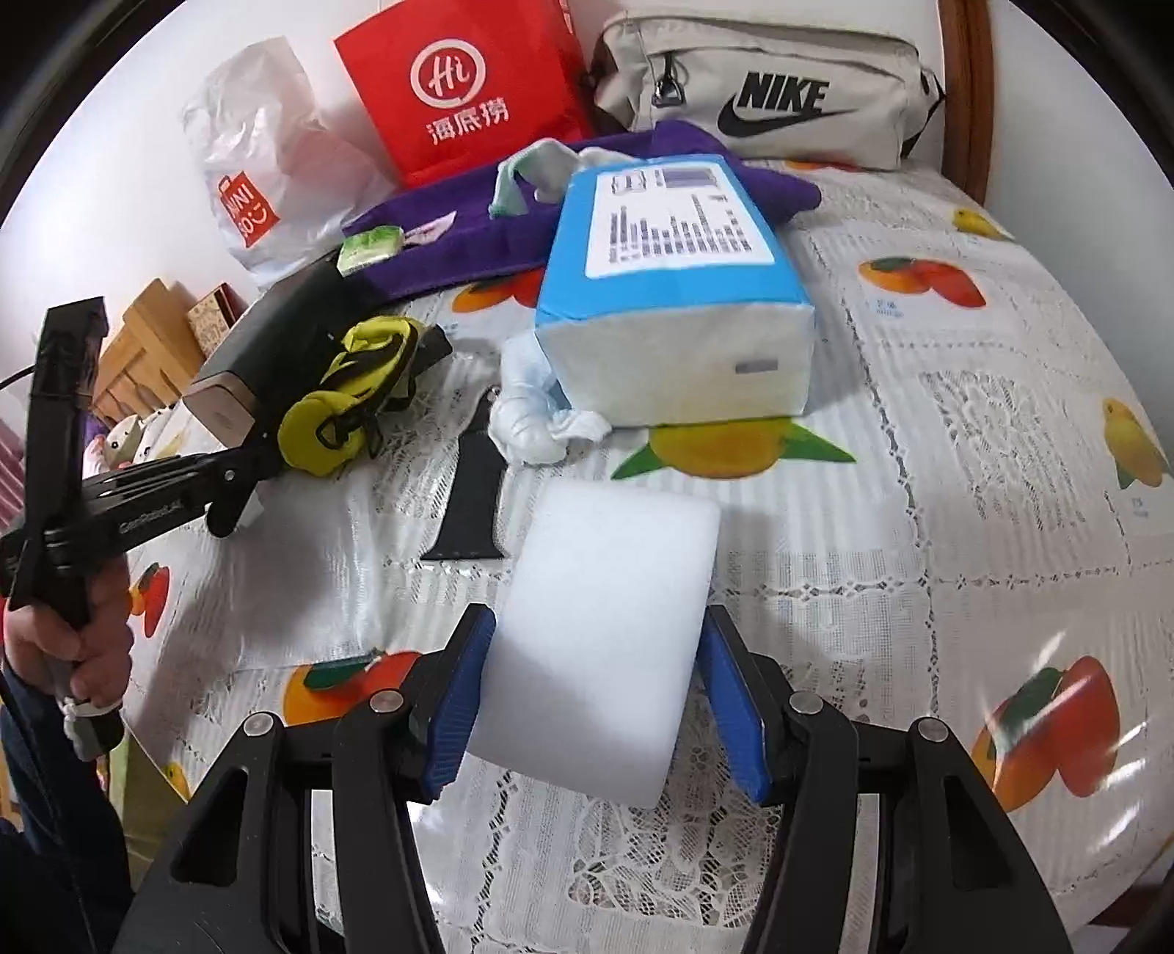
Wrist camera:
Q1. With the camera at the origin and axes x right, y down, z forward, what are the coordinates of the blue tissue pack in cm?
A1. (2.3, -5.6, 12.4)

